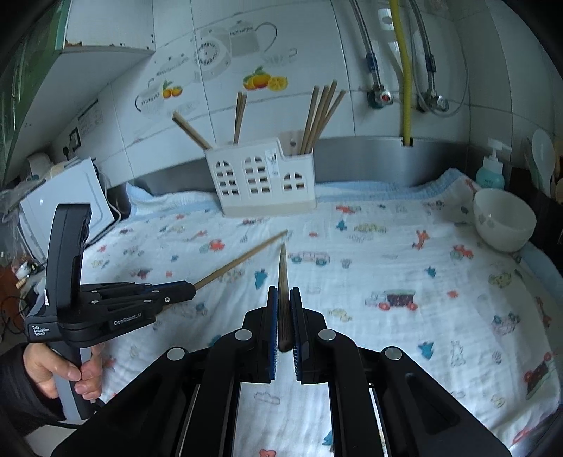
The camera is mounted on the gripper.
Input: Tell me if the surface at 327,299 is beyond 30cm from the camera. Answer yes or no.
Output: no
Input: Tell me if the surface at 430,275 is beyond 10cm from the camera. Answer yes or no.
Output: yes
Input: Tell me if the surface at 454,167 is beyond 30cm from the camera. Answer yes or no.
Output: yes
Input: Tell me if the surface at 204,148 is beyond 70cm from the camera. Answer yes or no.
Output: no
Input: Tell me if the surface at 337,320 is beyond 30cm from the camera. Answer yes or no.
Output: no
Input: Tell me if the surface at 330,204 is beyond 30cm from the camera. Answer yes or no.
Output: yes
